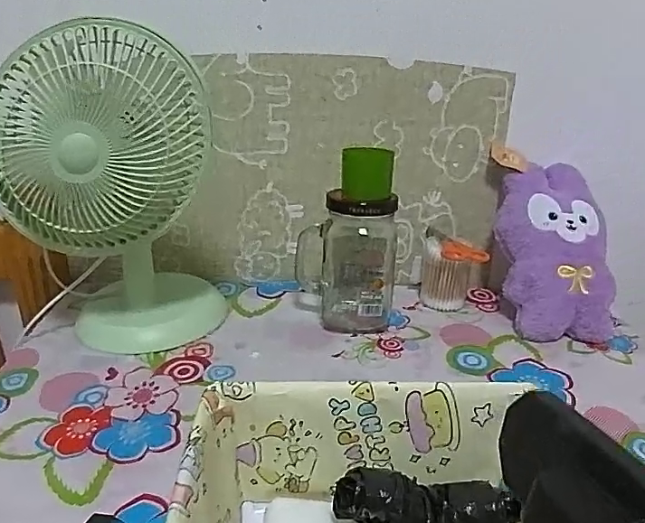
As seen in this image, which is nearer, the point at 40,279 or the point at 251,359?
the point at 251,359

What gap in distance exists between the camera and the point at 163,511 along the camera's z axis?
33.3 centimetres

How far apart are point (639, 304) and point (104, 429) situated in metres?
0.718

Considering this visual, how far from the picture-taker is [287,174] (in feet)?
2.197

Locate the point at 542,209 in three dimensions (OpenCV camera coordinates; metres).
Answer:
(0.245, -0.065, 0.596)

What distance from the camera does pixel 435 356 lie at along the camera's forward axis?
53.9 cm

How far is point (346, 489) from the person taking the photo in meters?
0.277

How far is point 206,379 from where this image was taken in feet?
1.606

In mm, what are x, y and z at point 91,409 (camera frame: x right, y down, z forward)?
(-201, 121, 440)

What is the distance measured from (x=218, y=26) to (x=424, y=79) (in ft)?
0.812

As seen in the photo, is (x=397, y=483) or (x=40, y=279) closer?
(x=397, y=483)

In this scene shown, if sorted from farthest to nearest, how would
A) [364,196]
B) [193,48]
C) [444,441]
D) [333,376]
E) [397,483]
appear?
[193,48]
[364,196]
[333,376]
[444,441]
[397,483]

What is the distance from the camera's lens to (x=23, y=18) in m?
0.584

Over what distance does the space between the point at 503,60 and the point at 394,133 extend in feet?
0.531

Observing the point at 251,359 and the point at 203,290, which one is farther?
the point at 203,290

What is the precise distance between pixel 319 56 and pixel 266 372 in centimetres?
36.5

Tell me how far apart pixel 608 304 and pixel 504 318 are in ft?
0.409

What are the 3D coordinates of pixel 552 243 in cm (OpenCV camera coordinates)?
(24.9, -2.6, 57.5)

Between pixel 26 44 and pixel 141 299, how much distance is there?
298 mm

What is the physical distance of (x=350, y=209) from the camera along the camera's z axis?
0.535 metres

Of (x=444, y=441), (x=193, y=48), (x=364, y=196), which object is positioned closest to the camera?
(x=444, y=441)

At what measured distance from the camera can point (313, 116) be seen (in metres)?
0.646

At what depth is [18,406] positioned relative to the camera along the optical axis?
442 millimetres
